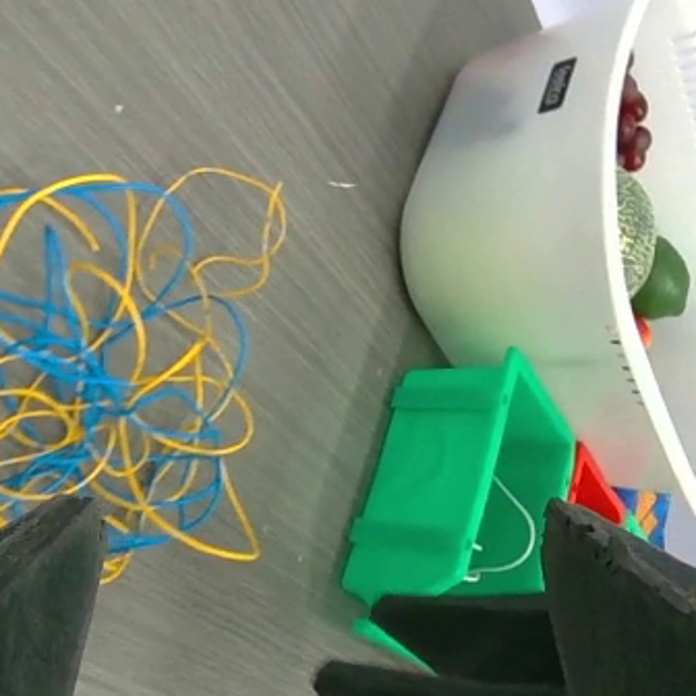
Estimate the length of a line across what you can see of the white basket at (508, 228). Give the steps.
Actual size ≈ 30.8 cm
Opposite edges: (533, 35), (626, 485)
Size in the image = √((626 - 533)² + (485 - 35)²) = 460 px
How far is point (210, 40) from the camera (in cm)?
38.4
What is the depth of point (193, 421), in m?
0.38
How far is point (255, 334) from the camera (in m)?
0.41
